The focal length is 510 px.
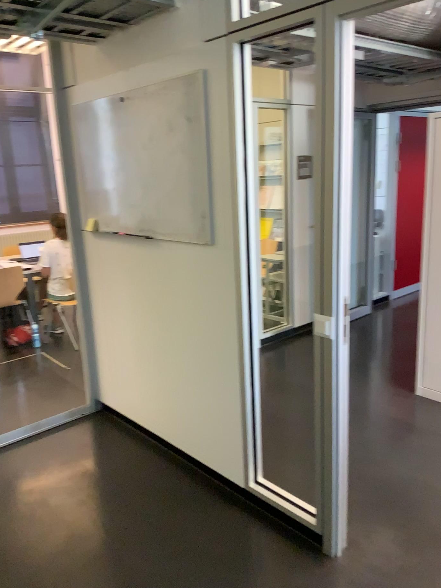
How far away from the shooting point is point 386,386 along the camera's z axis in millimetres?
3751

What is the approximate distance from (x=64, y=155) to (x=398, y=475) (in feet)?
8.81

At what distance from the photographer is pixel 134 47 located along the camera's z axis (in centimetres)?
255

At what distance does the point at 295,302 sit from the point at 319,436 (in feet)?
9.70

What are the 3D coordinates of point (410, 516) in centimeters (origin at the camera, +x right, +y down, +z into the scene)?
(89, 103, 239)

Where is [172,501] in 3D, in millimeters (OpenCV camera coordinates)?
(-241, 1049, 2586)

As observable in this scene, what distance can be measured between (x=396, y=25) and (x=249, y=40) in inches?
84.8

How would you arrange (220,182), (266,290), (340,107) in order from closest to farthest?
(340,107), (220,182), (266,290)

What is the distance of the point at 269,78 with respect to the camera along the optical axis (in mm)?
4486

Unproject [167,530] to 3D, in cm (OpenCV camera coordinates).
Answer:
(-24, 109, 237)

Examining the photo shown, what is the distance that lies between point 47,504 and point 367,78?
394cm

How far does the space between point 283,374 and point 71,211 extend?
6.50 ft

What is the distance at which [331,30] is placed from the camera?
1.72 meters

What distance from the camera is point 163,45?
2.36 metres

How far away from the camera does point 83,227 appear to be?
10.7ft

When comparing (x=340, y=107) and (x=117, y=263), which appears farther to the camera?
(x=117, y=263)

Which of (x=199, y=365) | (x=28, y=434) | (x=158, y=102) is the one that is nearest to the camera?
(x=158, y=102)

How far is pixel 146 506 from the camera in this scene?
2.55 m

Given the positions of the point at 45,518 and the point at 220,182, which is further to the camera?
the point at 45,518

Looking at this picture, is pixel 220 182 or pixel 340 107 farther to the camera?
pixel 220 182

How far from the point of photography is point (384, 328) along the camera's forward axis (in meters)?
4.98

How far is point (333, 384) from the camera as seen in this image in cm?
201

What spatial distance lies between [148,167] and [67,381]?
7.08 feet
